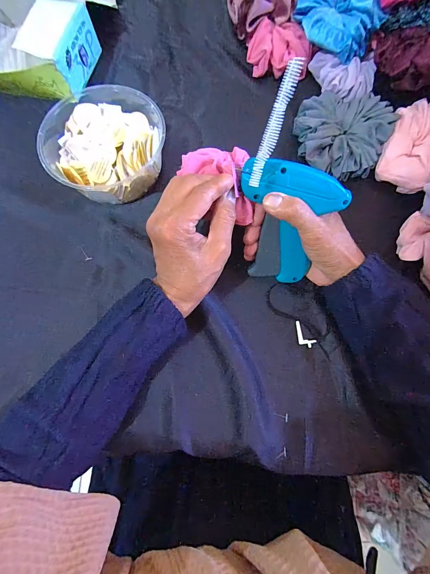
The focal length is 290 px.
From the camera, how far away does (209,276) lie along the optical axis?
0.852 ft

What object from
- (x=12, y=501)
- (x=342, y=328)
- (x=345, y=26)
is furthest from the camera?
(x=345, y=26)

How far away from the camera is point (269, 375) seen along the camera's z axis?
30.8cm

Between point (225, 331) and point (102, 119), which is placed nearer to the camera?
point (225, 331)

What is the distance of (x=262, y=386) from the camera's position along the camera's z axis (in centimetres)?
30.4

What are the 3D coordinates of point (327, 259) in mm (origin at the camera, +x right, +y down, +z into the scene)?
(107, -26, 274)

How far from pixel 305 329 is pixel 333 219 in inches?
4.76

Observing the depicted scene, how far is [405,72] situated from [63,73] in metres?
0.427

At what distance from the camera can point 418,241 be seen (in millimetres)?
316

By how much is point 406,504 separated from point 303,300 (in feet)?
1.716

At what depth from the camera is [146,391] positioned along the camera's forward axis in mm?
309

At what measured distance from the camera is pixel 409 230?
32.3 cm

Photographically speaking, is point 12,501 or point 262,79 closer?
point 12,501

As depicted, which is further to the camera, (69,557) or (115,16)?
(115,16)

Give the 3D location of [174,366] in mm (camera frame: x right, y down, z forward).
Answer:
(-43, 86, 312)

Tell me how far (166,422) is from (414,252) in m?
0.327

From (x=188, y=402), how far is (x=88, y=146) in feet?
1.063

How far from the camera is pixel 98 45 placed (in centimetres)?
43.0

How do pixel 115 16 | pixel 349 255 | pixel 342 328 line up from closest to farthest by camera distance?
pixel 349 255, pixel 342 328, pixel 115 16

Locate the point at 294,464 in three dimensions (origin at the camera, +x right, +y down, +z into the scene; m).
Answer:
(0.079, 0.175, 0.283)

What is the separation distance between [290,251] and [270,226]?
35mm

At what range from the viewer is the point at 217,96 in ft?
1.368

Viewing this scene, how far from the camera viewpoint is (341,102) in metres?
0.373
